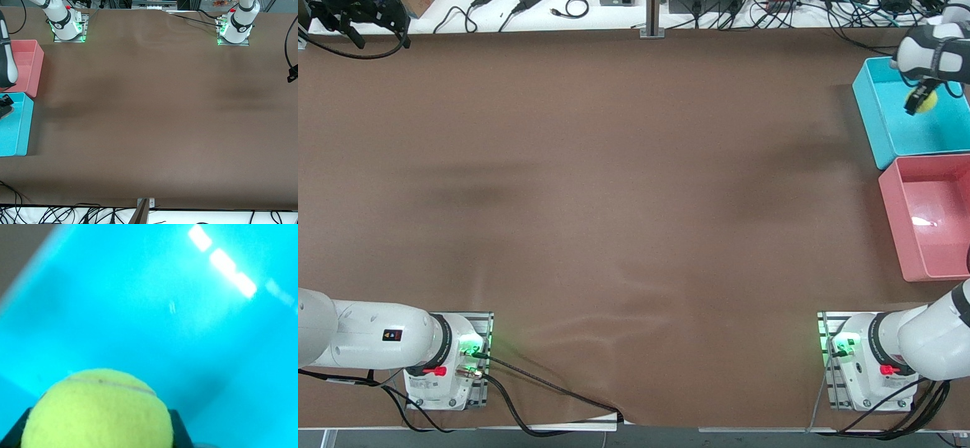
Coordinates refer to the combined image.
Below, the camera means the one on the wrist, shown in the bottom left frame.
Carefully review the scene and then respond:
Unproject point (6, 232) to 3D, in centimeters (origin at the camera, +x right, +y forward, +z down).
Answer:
(-11.9, 25.3, -8.7)

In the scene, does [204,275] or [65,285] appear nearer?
[65,285]

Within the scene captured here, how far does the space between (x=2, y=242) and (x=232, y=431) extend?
28.5 cm

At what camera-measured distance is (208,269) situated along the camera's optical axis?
0.30m

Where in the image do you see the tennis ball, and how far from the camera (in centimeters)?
[97, 439], 13.0 centimeters

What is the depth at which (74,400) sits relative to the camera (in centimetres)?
13.8

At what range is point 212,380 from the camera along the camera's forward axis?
359mm

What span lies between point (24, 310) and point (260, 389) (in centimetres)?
25.0

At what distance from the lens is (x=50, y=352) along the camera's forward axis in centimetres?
30.6

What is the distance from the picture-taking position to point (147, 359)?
332 mm

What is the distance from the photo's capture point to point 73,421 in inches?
5.24

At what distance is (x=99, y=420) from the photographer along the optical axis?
13.4cm

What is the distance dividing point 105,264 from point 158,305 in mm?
66

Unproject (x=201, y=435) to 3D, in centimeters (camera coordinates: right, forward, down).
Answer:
(5.7, 36.6, 10.9)

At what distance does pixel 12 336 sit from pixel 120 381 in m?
0.18

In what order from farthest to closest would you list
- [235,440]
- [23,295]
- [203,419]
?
1. [203,419]
2. [235,440]
3. [23,295]

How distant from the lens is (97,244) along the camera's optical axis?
274mm
